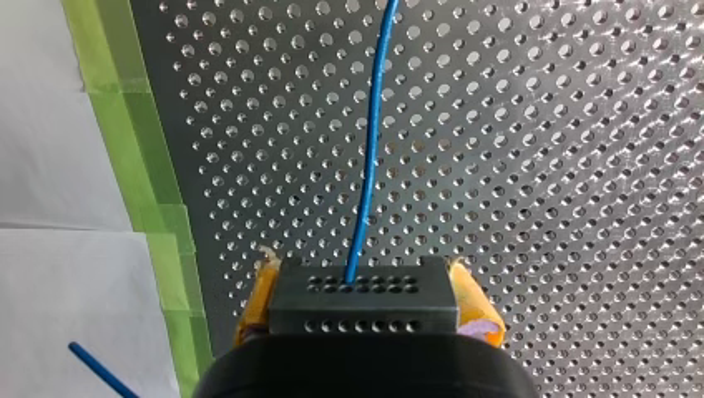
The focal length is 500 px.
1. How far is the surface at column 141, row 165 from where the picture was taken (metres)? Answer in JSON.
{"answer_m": 0.401}
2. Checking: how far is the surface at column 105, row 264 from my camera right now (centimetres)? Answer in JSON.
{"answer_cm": 45.0}
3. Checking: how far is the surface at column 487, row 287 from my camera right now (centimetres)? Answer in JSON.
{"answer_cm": 42.4}
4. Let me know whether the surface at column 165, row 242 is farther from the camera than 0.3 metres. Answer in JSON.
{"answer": true}
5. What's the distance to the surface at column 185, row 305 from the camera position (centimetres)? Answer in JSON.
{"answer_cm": 46.0}
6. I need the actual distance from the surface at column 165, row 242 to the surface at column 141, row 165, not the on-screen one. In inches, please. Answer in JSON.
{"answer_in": 2.8}
